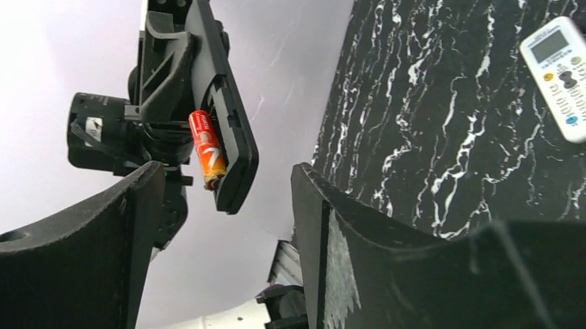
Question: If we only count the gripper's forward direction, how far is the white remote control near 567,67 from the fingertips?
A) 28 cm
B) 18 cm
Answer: B

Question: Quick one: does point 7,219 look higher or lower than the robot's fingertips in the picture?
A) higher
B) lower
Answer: B

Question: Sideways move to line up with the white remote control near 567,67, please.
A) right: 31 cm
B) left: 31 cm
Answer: A

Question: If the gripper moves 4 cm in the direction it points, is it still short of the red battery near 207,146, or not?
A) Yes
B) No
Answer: B

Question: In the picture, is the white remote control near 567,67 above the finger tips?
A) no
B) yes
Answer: B

